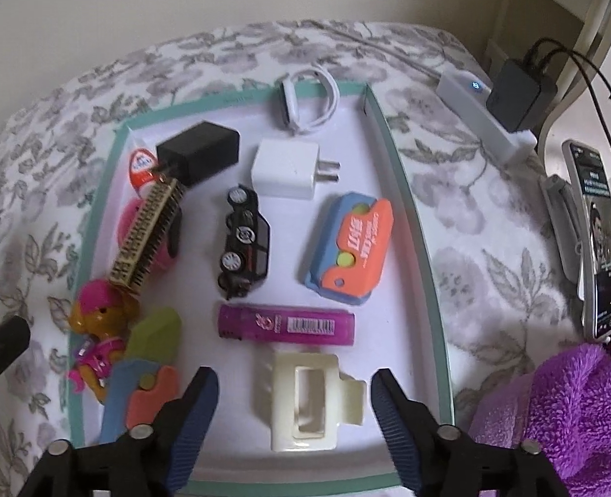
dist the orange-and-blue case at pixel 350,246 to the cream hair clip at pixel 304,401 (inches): 3.5
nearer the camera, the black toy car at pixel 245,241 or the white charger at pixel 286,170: black toy car
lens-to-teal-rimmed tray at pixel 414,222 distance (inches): 7.0
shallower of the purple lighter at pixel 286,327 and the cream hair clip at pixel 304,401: cream hair clip
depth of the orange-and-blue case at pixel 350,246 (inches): 6.9
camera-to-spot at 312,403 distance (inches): 5.4
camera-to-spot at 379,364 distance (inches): 6.5
